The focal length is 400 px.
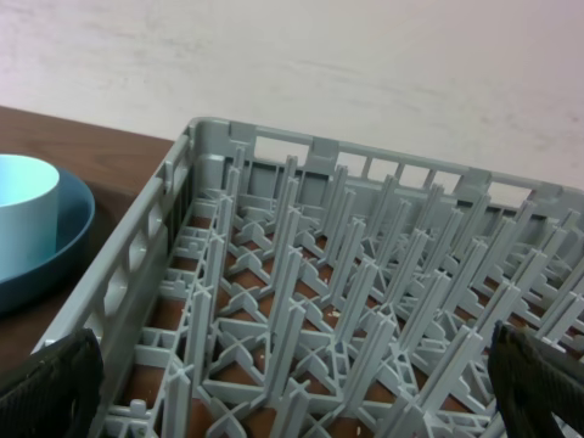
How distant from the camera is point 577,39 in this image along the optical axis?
0.52 m

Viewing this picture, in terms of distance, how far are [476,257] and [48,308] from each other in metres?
0.35

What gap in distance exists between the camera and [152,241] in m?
0.29

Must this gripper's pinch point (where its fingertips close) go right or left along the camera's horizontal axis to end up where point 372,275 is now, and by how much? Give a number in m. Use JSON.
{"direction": "right", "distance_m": 0.058}

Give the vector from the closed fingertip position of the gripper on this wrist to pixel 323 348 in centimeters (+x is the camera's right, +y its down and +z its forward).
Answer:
(2.5, 6.2, 20.0)

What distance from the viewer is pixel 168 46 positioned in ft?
1.75

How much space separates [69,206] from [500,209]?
0.48 metres

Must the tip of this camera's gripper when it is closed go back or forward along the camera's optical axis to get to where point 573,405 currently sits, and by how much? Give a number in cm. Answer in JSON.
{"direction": "back", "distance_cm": 3.0}

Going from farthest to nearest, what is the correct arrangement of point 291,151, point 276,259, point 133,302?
point 291,151, point 276,259, point 133,302

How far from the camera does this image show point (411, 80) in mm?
547

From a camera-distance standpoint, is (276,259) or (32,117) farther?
(32,117)

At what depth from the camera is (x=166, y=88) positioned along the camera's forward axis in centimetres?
56.1

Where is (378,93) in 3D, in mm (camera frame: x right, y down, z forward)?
(122, -177, 556)

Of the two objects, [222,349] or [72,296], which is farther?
[222,349]

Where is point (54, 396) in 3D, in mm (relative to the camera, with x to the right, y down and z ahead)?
(-48, 36, 79)

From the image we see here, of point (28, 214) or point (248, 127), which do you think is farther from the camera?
point (248, 127)

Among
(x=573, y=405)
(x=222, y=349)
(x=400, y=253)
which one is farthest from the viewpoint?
(x=400, y=253)

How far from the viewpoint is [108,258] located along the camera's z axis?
0.21 meters

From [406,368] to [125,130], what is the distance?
51.3cm

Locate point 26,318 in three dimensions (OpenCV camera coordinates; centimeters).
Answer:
(-19.2, 7.2, 28.1)

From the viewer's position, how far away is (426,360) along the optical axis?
317mm

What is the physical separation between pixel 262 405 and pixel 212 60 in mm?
453

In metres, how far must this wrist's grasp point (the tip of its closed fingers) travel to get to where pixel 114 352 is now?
0.17

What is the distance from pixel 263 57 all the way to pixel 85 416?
52.1 cm

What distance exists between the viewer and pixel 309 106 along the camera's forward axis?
568 mm

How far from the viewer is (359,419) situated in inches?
10.31

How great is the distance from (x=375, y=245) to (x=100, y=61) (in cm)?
45.1
